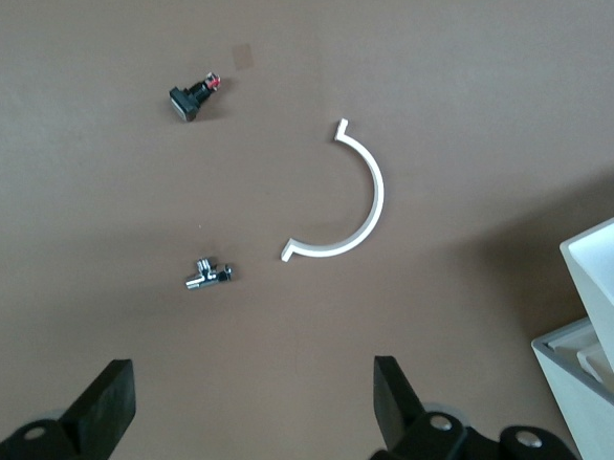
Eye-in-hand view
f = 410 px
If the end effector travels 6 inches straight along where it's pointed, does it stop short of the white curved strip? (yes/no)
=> yes
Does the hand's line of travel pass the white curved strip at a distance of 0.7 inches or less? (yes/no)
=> no
